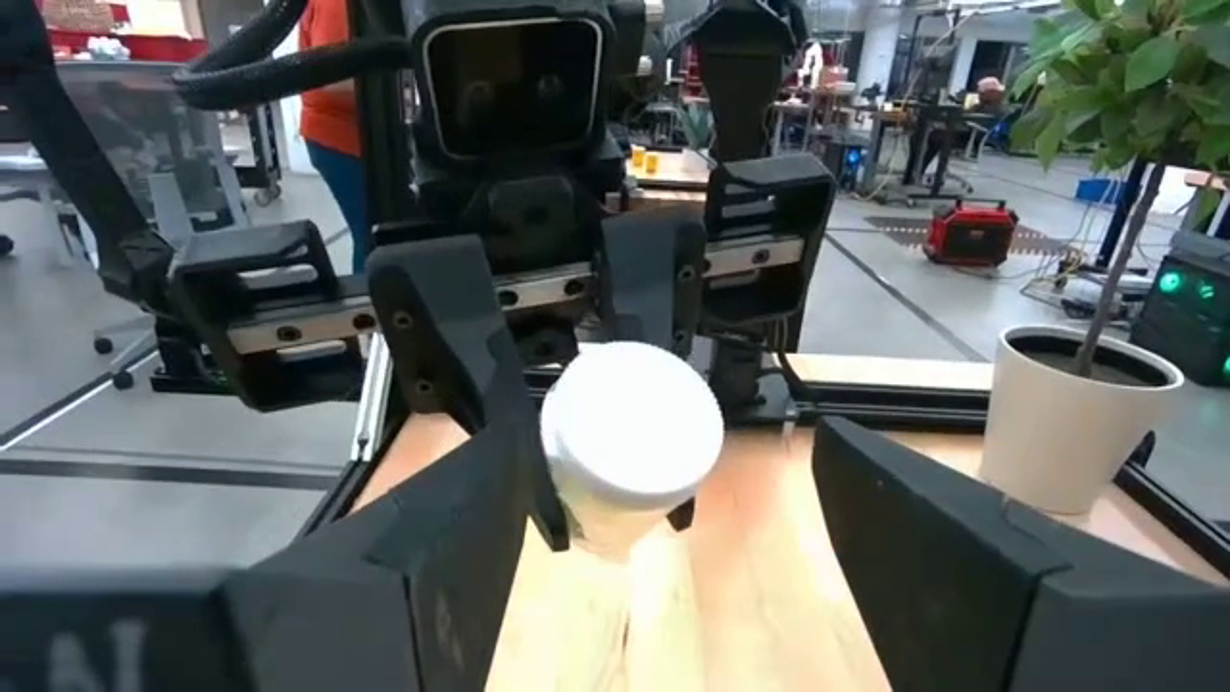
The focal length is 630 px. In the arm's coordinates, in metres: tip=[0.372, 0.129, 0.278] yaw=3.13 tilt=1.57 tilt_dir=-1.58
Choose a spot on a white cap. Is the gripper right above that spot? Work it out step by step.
White cap: at (635, 431)
Spot straight below the gripper: (675, 449)
Gap right in the picture ~ -0.008 m
Gap up in the picture ~ -0.015 m, after correcting for the viewing angle (in raw pixels, the point is above the landing spot)
Picture right, in the arm's axes = (cos(yaw), sin(yaw)) = (cos(3.13), sin(3.13)) = (-1.000, 0.012)
Picture up, in the arm's axes = (-sin(yaw), cos(yaw)) = (-0.012, -1.000)
Move = gap right * picture right + gap up * picture up = -0.008 * (-1.000, 0.012) + (-0.015) * (-0.012, -1.000) = (0.008, 0.015) m
New position = tip + move = (0.372, 0.129) + (0.008, 0.015) = (0.380, 0.144) m
Length of the move = sqrt(0.008**2 + 0.015**2) = 0.017 m
Lined up (within 0.02 m)? 0.017 < 0.02, so yes
